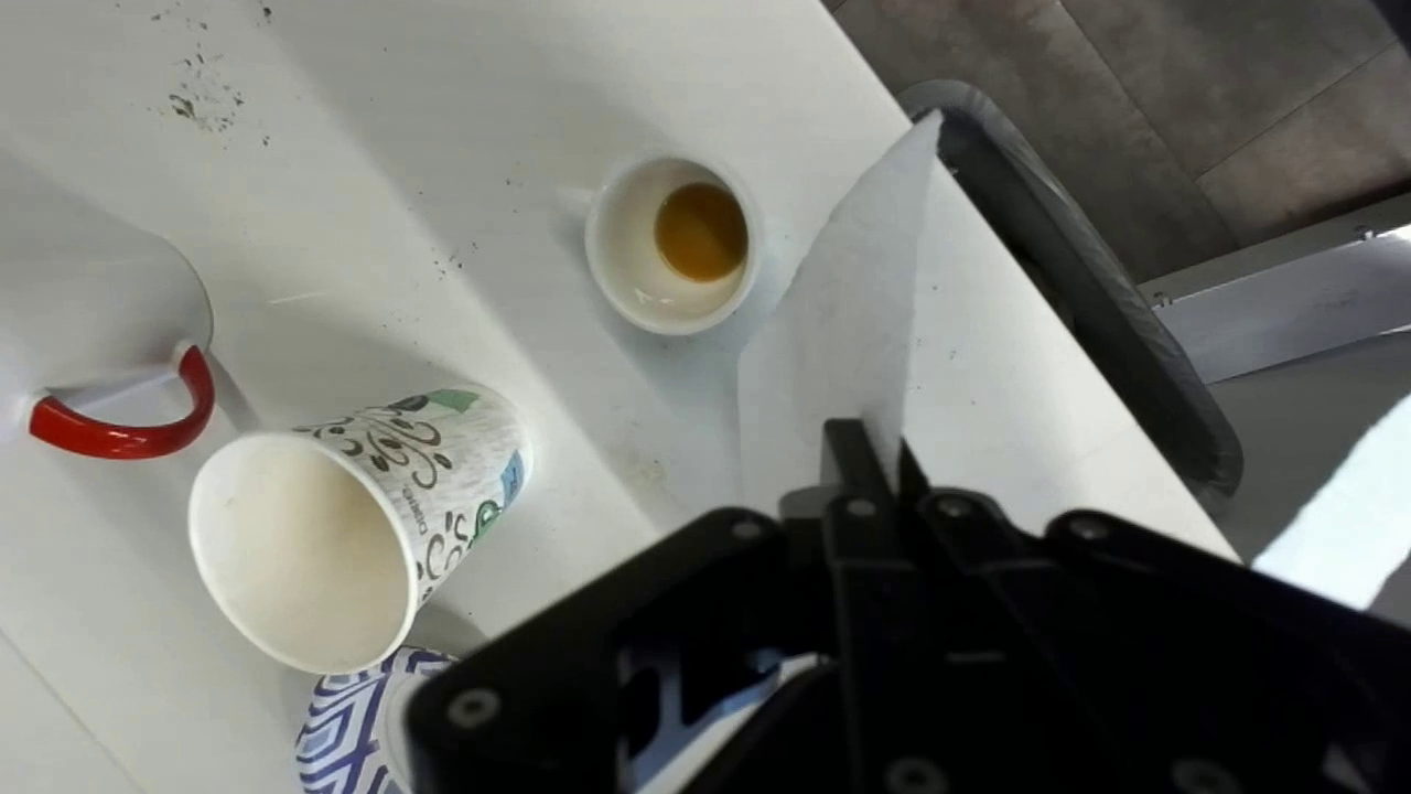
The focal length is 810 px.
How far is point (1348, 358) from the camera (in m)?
0.899
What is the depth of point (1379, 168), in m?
0.972
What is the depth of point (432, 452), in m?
0.290
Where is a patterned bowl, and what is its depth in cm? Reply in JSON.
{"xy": [365, 696], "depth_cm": 40.6}
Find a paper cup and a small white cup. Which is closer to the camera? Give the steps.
Paper cup: pixel (345, 505), depth ≈ 33.4 cm
Small white cup: pixel (674, 304), depth ≈ 29.8 cm
Depths: 29.8 < 33.4
Closer to the camera: small white cup
